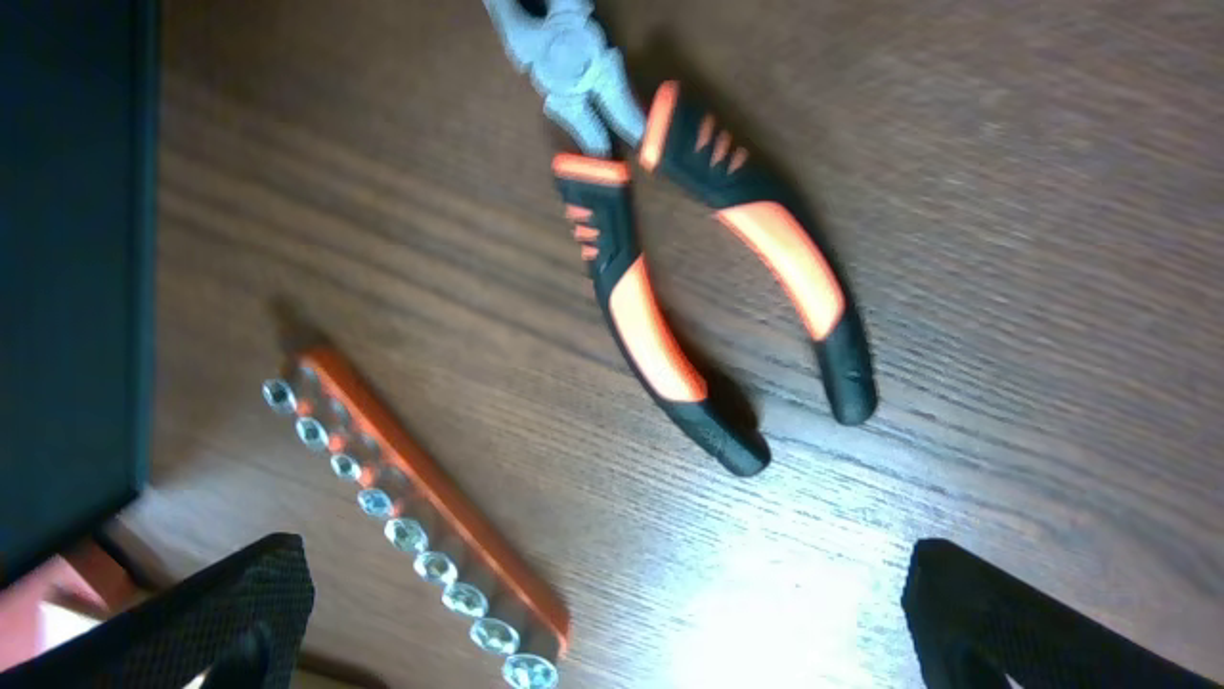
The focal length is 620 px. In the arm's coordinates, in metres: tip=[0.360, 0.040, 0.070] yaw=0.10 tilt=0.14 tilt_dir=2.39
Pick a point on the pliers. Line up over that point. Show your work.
Pliers: pixel (656, 333)
Where the gripper would land: (634, 378)
Error right in the picture ≈ 0.006 m
Error up in the picture ≈ 0.019 m
Picture right, in the arm's axes = (cos(yaw), sin(yaw)) = (cos(0.10), sin(0.10)) = (0.995, 0.100)
Picture up, in the arm's axes = (-sin(yaw), cos(yaw)) = (-0.100, 0.995)
Move = error right * picture right + error up * picture up = 0.006 * (0.995, 0.100) + 0.019 * (-0.100, 0.995) = (0.004, 0.020) m
Goal = tip + move = (0.360, 0.040) + (0.004, 0.020) = (0.364, 0.060) m
Distance to move = sqrt(0.004^2 + 0.020^2) = 0.02040 m
Lined up before moving (within 0.02 m)? 0.02040 >= 0.02, so no
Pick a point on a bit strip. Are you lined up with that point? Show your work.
Bit strip: pixel (412, 536)
Where the gripper would land: (634, 378)
Error right in the picture ≈ -0.061 m
Error up in the picture ≈ -0.043 m
Picture right, in the arm's axes = (cos(yaw), sin(yaw)) = (cos(0.10), sin(0.10)) = (0.995, 0.100)
Picture up, in the arm's axes = (-sin(yaw), cos(yaw)) = (-0.100, 0.995)
Move = error right * picture right + error up * picture up = -0.061 * (0.995, 0.100) + (-0.043) * (-0.100, 0.995) = (-0.056, -0.049) m
Goal = tip + move = (0.360, 0.040) + (-0.056, -0.049) = (0.304, -0.009) m
Distance to move = sqrt((-0.056)^2 + (-0.049)^2) = 0.074 m
Lined up (within 0.02 m)? 0.074 >= 0.02, so no
